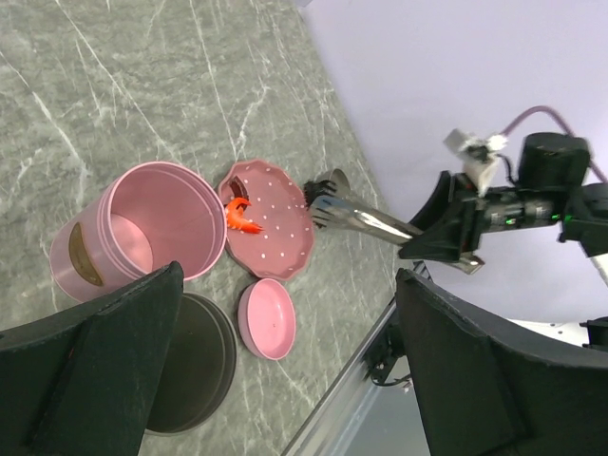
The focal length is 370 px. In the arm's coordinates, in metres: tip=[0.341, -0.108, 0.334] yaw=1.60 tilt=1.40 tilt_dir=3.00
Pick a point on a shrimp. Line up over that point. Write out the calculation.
Shrimp: pixel (235, 208)
Going straight down, the gripper lands at: (62, 348)
Offset right in the picture ≈ 0.159 m
Offset up in the picture ≈ 0.205 m
Picture right, in the arm's axes = (cos(yaw), sin(yaw)) = (cos(1.60), sin(1.60)) = (-0.029, 1.000)
Picture up, in the arm's axes = (-sin(yaw), cos(yaw)) = (-1.000, -0.029)
Move = offset right * picture right + offset up * picture up = 0.159 * (-0.029, 1.000) + 0.205 * (-1.000, -0.029) = (-0.210, 0.153) m
New position = tip + move = (0.341, -0.108) + (-0.210, 0.153) = (0.131, 0.045) m
Distance to move = sqrt((-0.210)^2 + 0.153^2) = 0.260 m
Lined up to begin with (within 0.02 m)? 0.260 >= 0.02, so no
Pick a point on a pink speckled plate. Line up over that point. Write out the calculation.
Pink speckled plate: pixel (275, 254)
Going straight down, the gripper lands at: (62, 348)
Offset right in the picture ≈ 0.257 m
Offset up in the picture ≈ 0.172 m
Picture right, in the arm's axes = (cos(yaw), sin(yaw)) = (cos(1.60), sin(1.60)) = (-0.029, 1.000)
Picture up, in the arm's axes = (-sin(yaw), cos(yaw)) = (-1.000, -0.029)
Move = offset right * picture right + offset up * picture up = 0.257 * (-0.029, 1.000) + 0.172 * (-1.000, -0.029) = (-0.179, 0.252) m
New position = tip + move = (0.341, -0.108) + (-0.179, 0.252) = (0.162, 0.144) m
Distance to move = sqrt((-0.179)^2 + 0.252^2) = 0.309 m
Lined up to begin with (within 0.02 m)? 0.309 >= 0.02, so no
